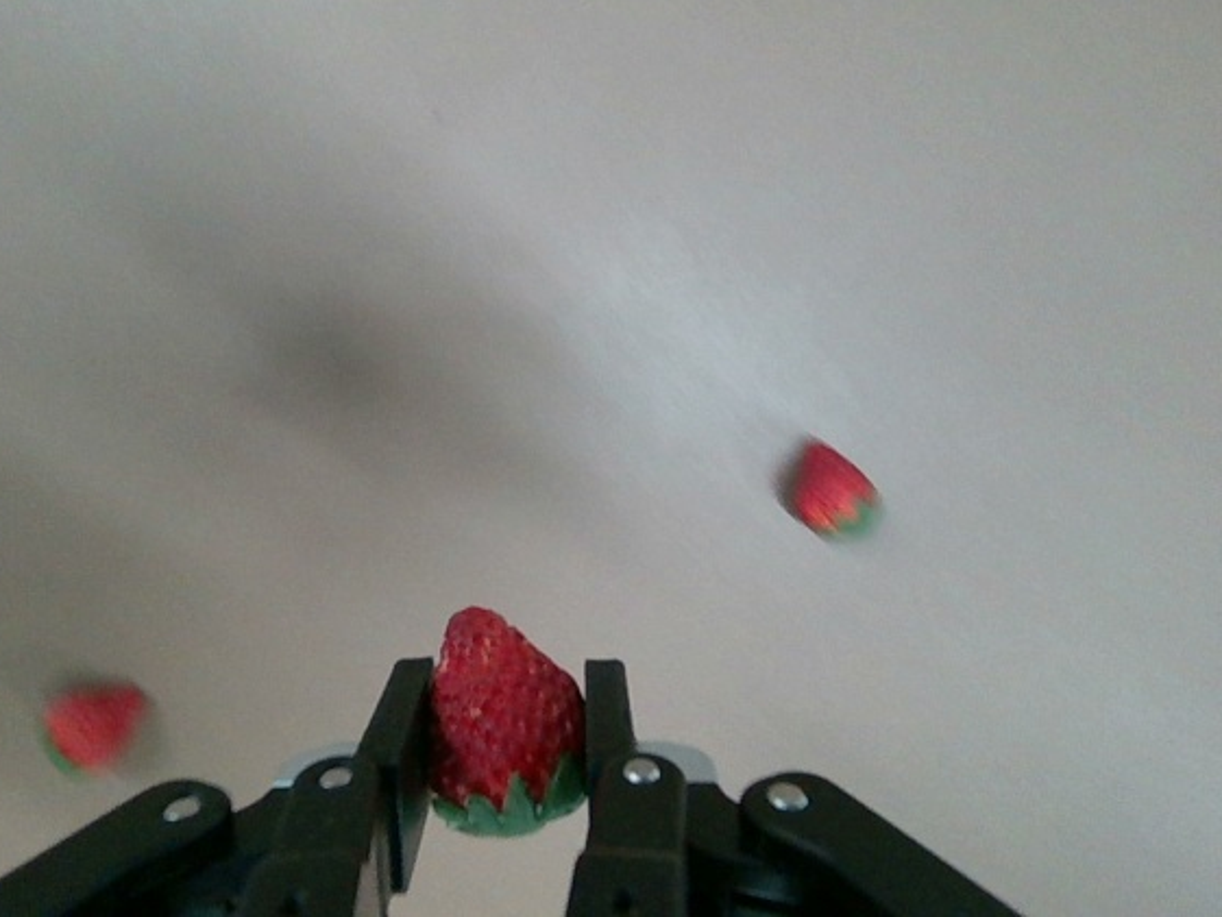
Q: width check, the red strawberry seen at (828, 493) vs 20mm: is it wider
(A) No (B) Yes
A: B
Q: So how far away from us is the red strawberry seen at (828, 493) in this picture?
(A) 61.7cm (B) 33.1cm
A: B
